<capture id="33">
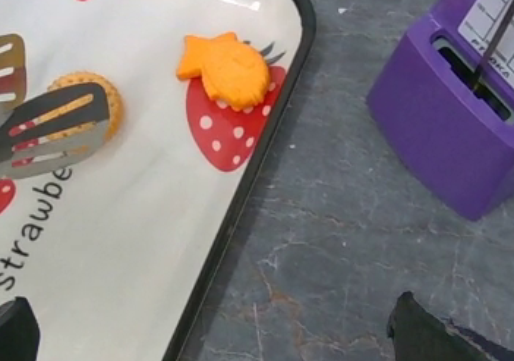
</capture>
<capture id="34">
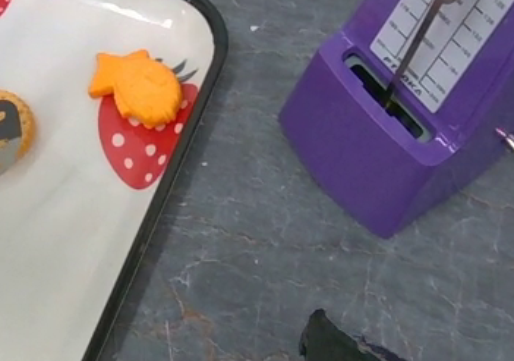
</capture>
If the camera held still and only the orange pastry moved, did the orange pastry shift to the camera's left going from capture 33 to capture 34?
Yes
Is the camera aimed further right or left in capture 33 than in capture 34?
Left
